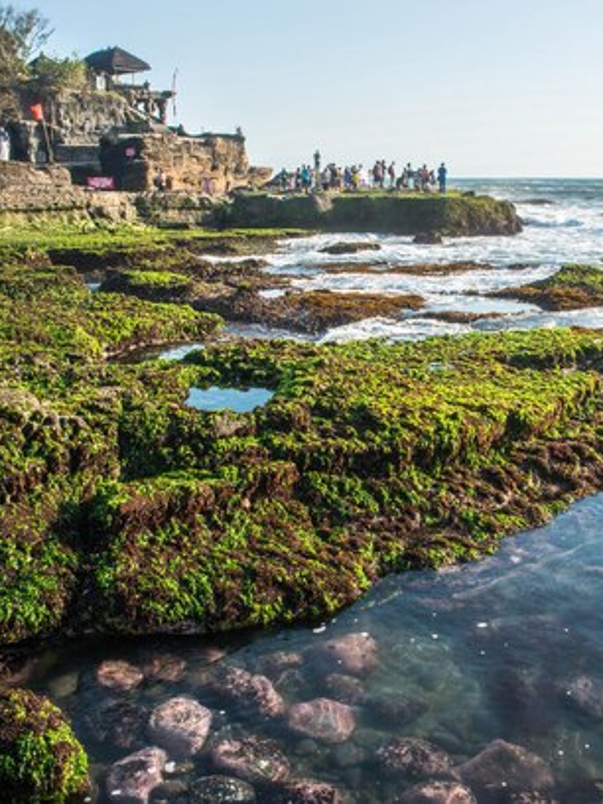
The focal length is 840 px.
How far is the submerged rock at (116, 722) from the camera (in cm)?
463.3
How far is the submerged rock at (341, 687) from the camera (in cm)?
499.6
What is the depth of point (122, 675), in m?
5.035
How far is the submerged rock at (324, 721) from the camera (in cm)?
471.5
